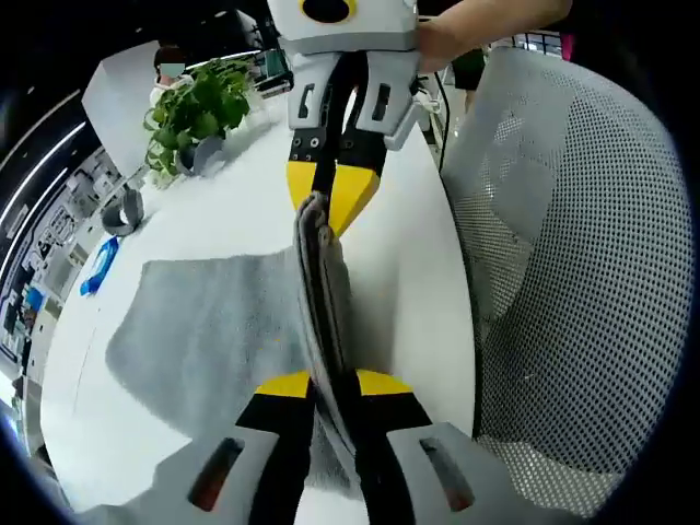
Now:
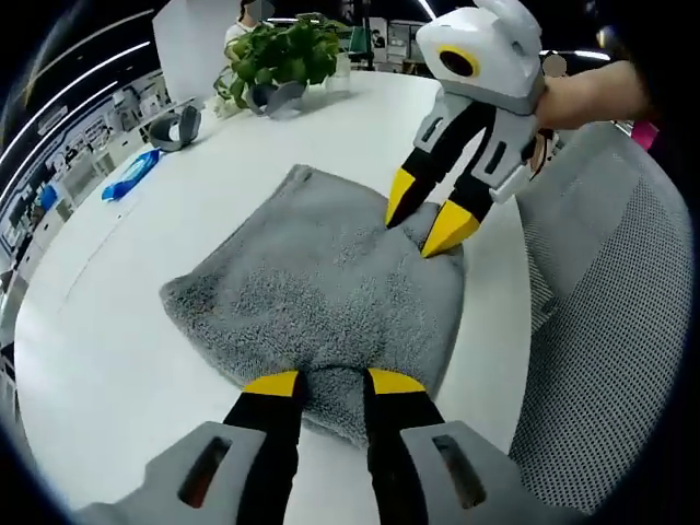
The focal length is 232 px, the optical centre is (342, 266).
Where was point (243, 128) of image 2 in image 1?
[181, 194]
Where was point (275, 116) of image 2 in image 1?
[204, 174]
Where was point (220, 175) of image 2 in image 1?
[167, 250]
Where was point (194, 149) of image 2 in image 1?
[145, 226]
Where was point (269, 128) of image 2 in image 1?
[203, 187]
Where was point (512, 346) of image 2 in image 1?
[449, 335]
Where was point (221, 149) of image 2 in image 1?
[165, 222]
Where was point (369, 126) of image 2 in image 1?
[284, 155]
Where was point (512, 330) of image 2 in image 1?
[446, 319]
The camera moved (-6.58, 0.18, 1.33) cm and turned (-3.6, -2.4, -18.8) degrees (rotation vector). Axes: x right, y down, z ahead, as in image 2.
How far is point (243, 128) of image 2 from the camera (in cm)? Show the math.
Same point in image 1: (181, 194)
Lens distortion: too large to triangulate
Estimated depth ≈ 43.1 cm
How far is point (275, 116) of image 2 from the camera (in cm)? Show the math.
Same point in image 1: (204, 174)
Lens distortion: too large to triangulate
Estimated depth ≈ 44.8 cm
